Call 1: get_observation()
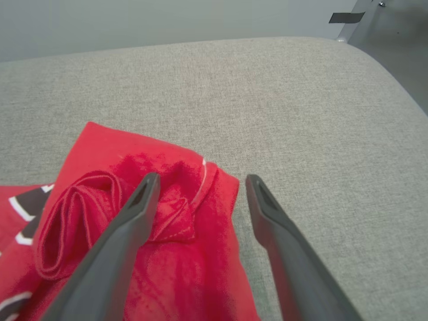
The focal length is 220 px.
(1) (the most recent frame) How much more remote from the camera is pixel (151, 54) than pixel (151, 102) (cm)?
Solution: 5
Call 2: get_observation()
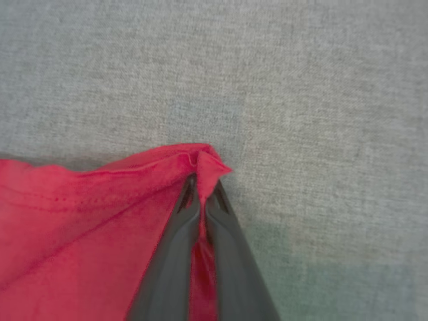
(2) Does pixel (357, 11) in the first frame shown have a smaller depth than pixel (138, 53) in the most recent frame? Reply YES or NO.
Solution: NO
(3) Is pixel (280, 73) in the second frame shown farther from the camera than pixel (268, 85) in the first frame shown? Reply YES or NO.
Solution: NO
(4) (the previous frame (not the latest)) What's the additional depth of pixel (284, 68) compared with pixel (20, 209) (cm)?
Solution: 13
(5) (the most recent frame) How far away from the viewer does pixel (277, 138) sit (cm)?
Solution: 11
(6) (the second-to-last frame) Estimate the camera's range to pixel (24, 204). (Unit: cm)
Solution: 10
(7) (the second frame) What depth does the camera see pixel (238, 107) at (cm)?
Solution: 12
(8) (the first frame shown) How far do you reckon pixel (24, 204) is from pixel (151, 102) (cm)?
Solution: 12
